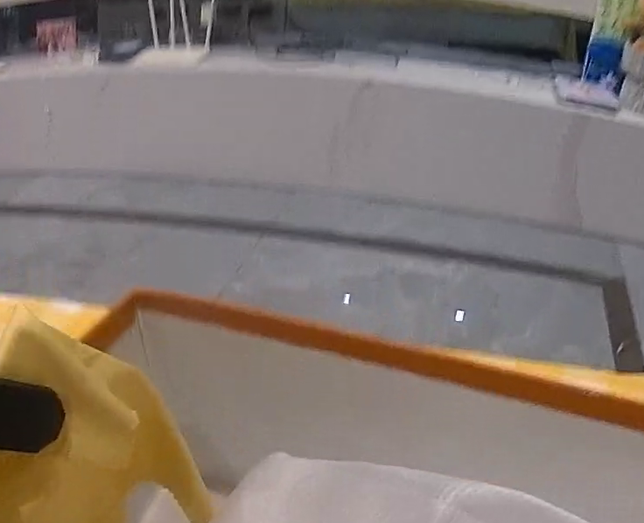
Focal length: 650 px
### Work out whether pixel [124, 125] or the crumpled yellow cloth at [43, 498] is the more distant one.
pixel [124, 125]

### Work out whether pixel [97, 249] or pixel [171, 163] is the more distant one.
pixel [171, 163]

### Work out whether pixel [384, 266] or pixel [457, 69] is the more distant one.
pixel [457, 69]

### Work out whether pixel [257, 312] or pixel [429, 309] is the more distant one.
pixel [429, 309]

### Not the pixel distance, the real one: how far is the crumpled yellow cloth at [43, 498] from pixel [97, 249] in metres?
1.30

